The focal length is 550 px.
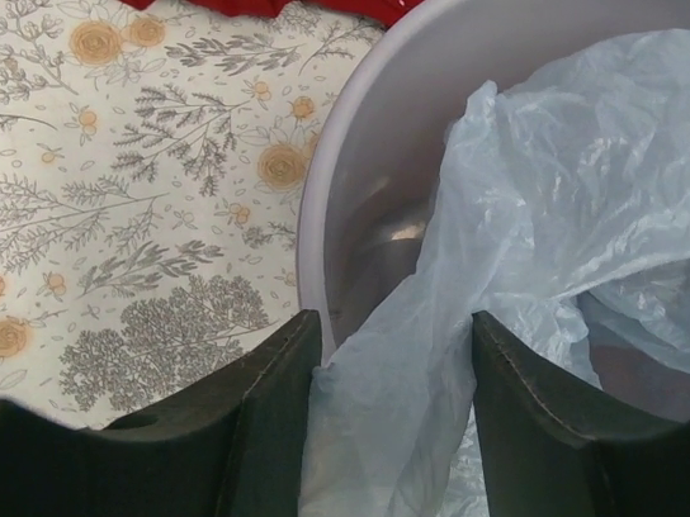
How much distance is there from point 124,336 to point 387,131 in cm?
29.5

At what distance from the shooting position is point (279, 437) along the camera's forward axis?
10.1cm

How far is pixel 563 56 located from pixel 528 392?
0.209 metres

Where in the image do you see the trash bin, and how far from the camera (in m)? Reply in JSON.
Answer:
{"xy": [435, 51], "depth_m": 0.209}

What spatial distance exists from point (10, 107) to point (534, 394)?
486mm

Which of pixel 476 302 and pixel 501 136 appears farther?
pixel 501 136

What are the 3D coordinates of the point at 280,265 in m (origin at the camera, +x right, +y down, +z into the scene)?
(-0.050, 0.005, 0.445)

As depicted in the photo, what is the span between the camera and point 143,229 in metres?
0.442

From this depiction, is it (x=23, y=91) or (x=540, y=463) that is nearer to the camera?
(x=540, y=463)

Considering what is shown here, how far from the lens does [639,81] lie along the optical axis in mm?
175

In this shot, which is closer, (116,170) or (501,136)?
(501,136)

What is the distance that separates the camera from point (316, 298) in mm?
175

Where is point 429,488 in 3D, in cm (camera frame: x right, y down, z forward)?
(2.1, 5.7, 13.4)

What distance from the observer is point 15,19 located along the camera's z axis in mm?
460

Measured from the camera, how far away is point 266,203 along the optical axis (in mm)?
452

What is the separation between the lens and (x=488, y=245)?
0.151 meters

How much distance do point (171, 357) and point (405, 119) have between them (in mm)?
285

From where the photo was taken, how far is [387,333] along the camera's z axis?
14.5cm
